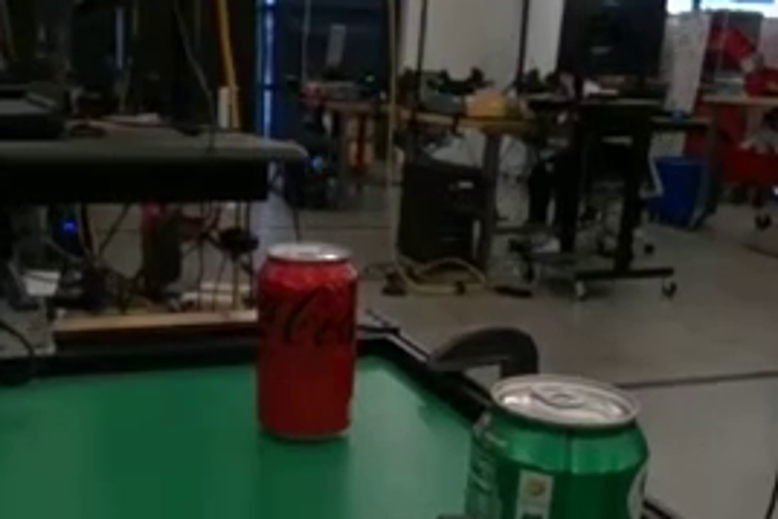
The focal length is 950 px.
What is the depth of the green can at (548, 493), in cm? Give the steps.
Physical span ≈ 6.3 cm
Opposite edges: (469, 480), (641, 509)
Span in the image = √((641 − 469)² + (509 − 480)²) = 174 px
Depth = focal length × physical span / span in the image = 950 × 6.3 / 174 = 34.4 cm
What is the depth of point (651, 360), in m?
3.83
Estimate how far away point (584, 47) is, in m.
4.67
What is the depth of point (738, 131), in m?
5.31
